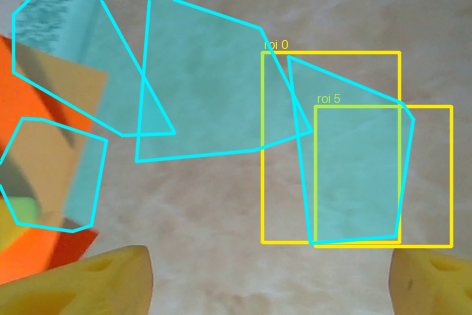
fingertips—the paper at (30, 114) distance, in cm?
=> Approximately 21.2 centimetres.
